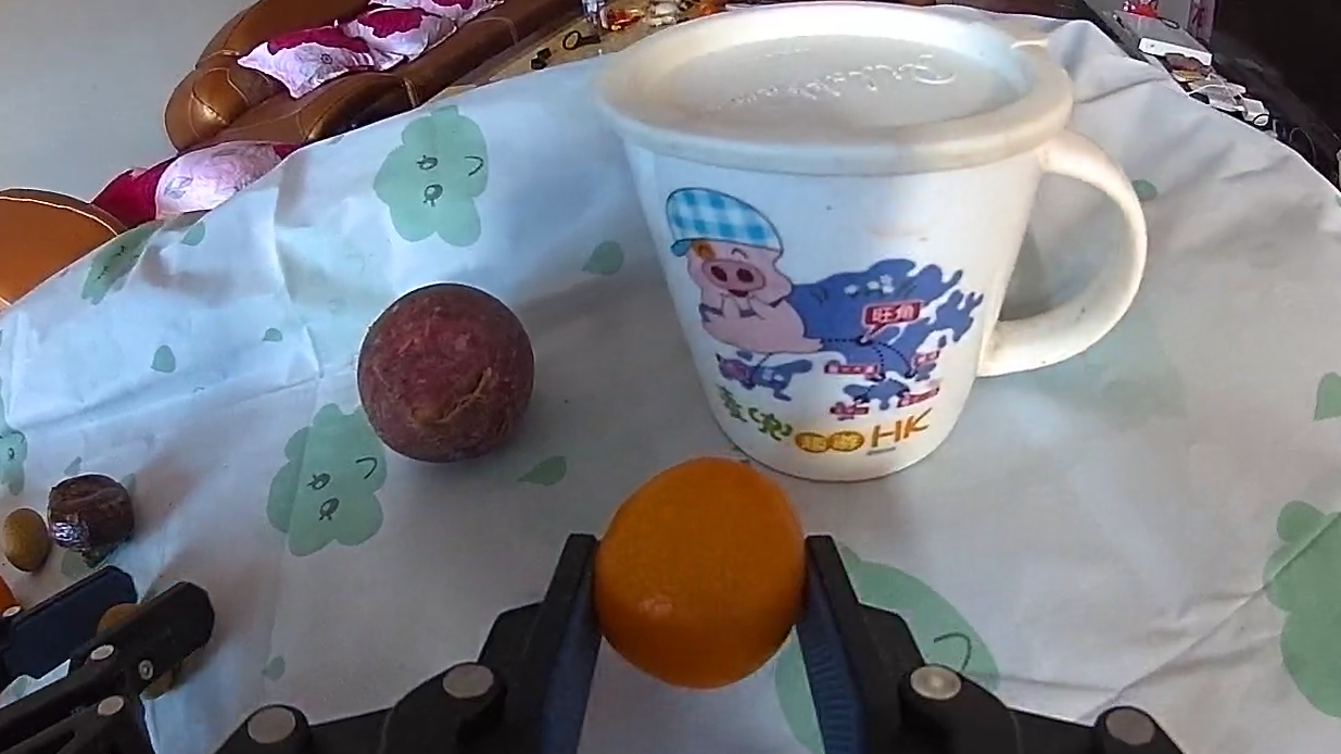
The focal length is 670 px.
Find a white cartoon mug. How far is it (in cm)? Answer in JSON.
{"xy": [835, 166], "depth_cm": 9.7}
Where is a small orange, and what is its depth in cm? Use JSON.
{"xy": [701, 549], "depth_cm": 10.4}
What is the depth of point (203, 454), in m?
0.204
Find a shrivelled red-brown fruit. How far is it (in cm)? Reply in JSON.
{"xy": [448, 367], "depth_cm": 15.9}
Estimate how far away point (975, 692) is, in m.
0.072
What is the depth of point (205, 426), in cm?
21.6
